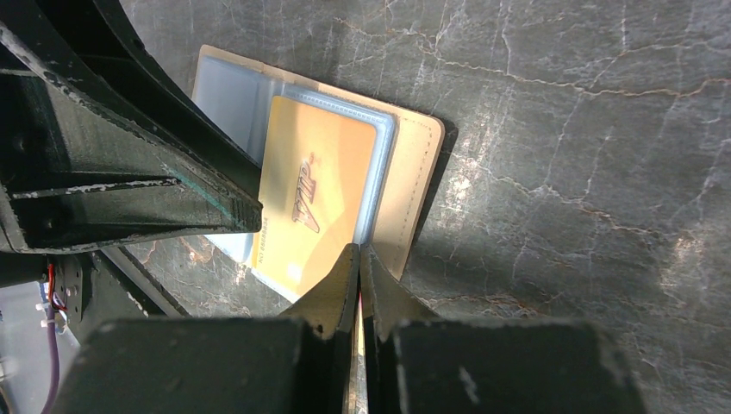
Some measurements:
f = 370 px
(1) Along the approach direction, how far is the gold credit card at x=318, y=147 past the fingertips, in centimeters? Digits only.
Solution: 3.5
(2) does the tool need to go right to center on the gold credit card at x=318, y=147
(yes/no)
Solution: no
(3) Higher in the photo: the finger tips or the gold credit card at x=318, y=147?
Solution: the gold credit card at x=318, y=147
